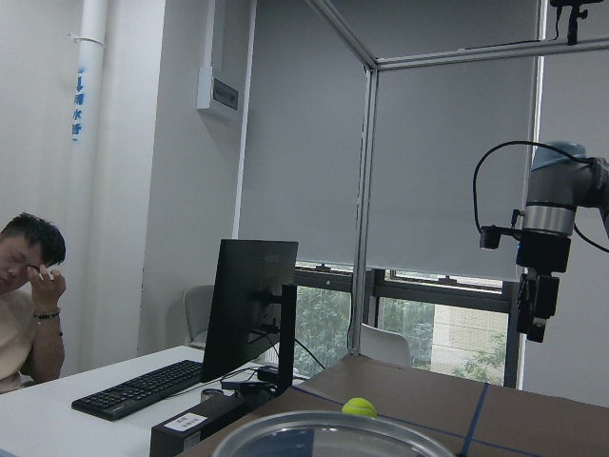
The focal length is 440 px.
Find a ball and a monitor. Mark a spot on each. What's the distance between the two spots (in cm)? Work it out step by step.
Ball: at (358, 407), depth ≈ 82.6 cm
Monitor: at (252, 314), depth ≈ 112.4 cm
Gap in the image plane ≈ 26.0 cm
Depth gap = 112.4 − 82.6 = 29.8 cm
Distance = √(gap in the image plane² + depth gap²) = √(26.0² + 29.8²) = 39.5 cm
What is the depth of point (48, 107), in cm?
238.0
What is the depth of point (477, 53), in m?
1.215
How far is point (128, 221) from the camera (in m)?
2.281
